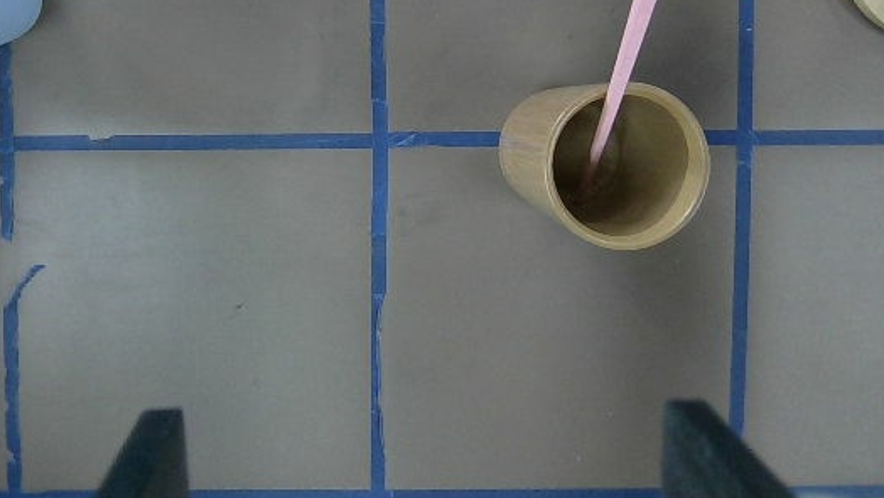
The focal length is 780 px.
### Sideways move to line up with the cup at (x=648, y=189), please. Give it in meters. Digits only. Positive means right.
0.147

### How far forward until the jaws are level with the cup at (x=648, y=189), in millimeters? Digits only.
279

